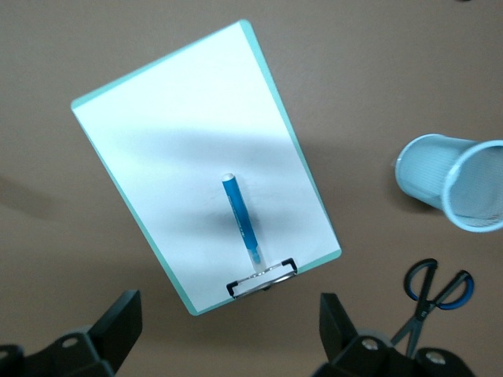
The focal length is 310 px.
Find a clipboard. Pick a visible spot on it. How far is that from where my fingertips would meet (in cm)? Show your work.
Where the fingertips would meet: pixel (233, 300), depth ≈ 16.4 cm
Clipboard: pixel (198, 115), depth ≈ 35.1 cm
Forward = object depth - fingertip depth = 35.1 - 16.4 = 18.7 cm
Right of the fingertips ≈ -5.3 cm
Down from the fingertips ≈ -14.5 cm
Distance = √(forward² + right² + down²) = √(18.7² + (-5.3)² + (-14.5)²) = 24.2 cm
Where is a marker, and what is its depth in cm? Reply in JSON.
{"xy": [229, 181], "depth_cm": 35.8}
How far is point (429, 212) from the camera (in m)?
0.39
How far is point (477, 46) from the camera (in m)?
0.34
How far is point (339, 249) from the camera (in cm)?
39.9
